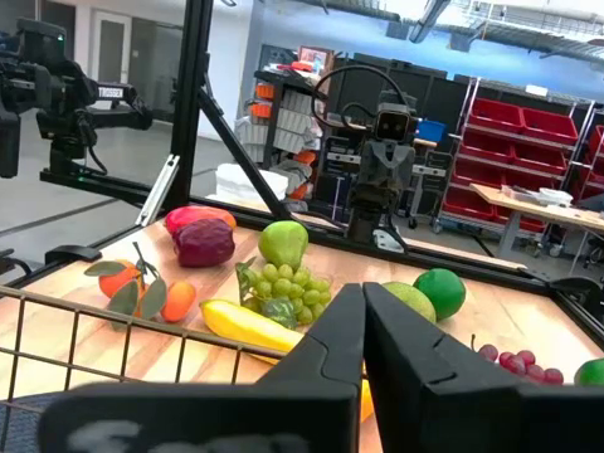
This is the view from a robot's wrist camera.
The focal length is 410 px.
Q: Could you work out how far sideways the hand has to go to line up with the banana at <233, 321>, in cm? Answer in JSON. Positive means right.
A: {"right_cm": -9.8}
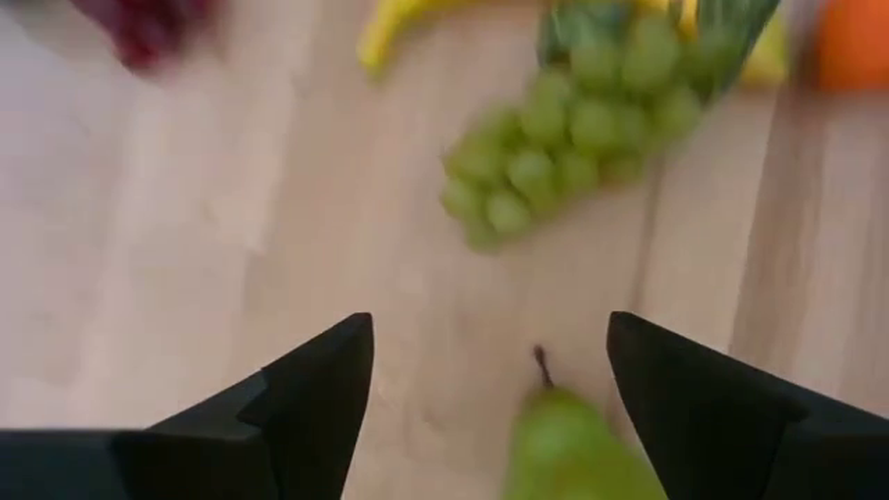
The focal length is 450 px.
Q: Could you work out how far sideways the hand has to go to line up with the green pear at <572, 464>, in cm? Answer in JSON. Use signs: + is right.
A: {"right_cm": 3.6}
